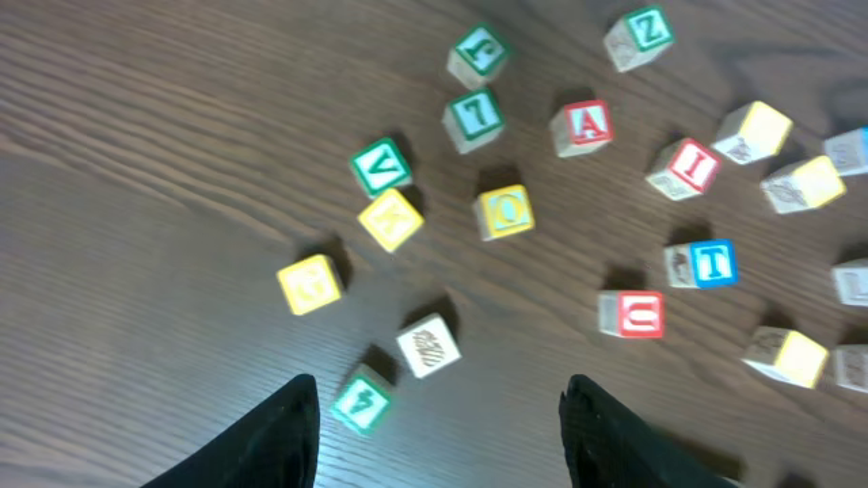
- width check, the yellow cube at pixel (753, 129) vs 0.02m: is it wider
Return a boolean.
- true
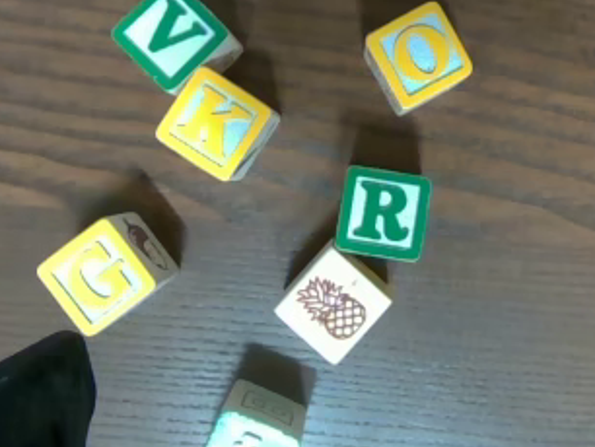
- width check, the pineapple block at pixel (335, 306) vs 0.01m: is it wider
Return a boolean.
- true
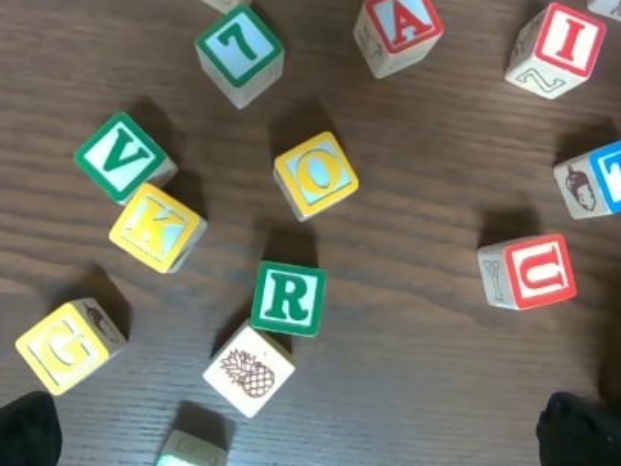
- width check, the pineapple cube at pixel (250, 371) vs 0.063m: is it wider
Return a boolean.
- false
